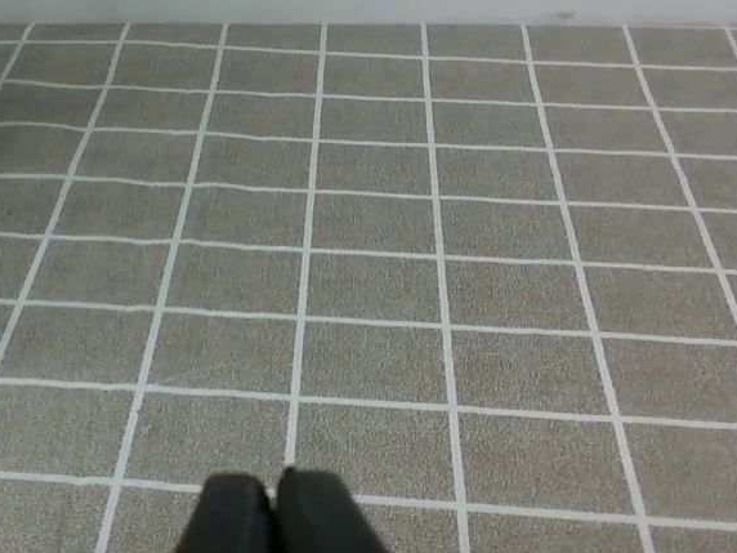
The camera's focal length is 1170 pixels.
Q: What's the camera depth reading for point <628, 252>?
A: 45.0 cm.
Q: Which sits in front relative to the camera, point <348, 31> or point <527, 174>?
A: Point <527, 174>.
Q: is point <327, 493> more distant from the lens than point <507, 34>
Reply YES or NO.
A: NO.
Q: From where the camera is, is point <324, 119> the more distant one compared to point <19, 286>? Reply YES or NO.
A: YES.
